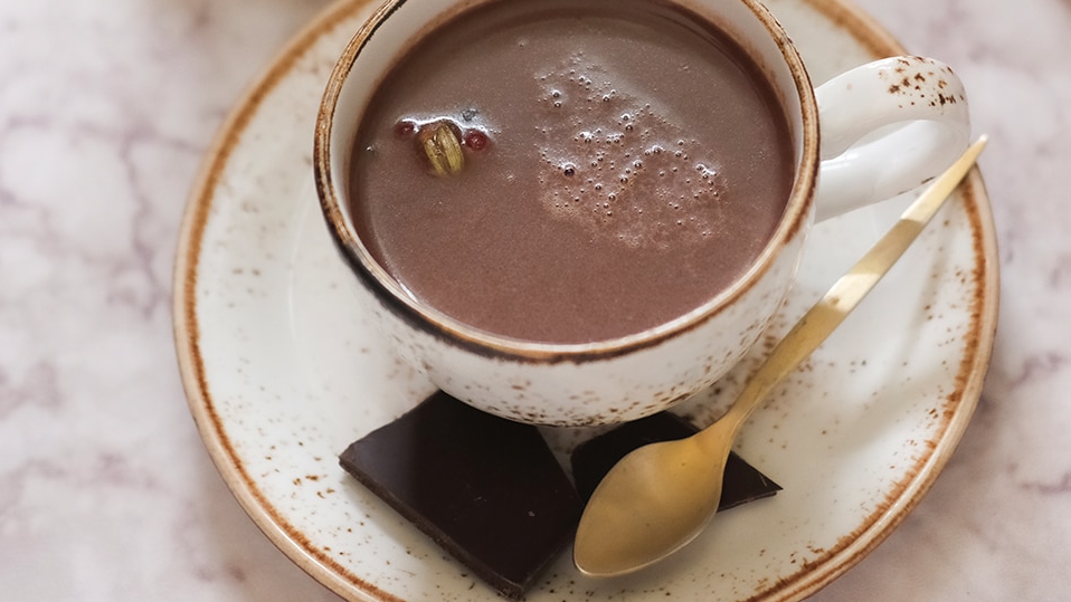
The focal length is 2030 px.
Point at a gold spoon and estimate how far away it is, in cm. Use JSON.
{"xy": [695, 460], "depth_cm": 37.2}
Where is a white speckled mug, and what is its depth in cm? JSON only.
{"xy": [708, 336], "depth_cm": 34.7}
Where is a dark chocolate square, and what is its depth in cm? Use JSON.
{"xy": [473, 487], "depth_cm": 37.4}
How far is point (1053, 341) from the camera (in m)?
0.42
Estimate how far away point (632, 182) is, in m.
0.37
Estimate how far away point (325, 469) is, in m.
0.38
